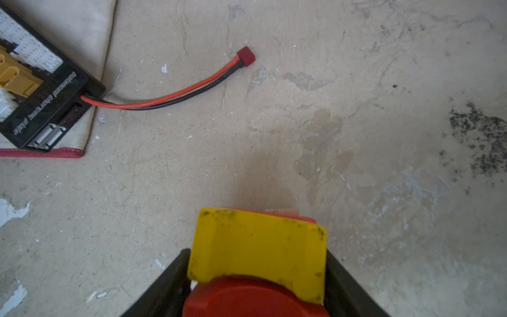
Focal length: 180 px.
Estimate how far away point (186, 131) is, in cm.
15.0
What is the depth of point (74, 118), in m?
0.142
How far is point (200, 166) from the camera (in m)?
0.144
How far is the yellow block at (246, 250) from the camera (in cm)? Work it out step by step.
Actual size ≈ 5.6 cm
Edges: (193, 241), (325, 265)
Size in pixels = sqrt((325 - 193)^2 + (265 - 241)^2) = 134 px
Distance from the camera = focal length * actual size / size in pixels = 180 * 5.6 / 134 = 7.5 cm
